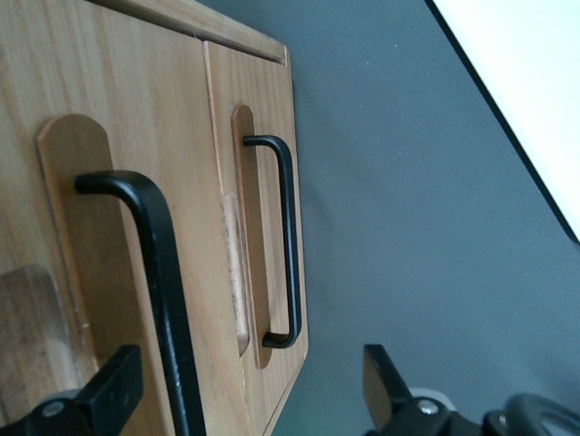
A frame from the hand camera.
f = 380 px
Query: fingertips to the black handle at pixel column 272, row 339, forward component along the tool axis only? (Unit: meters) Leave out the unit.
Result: 0.147
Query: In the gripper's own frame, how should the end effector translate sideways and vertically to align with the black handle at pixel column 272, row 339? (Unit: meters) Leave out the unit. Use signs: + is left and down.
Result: (-0.010, 0.062)
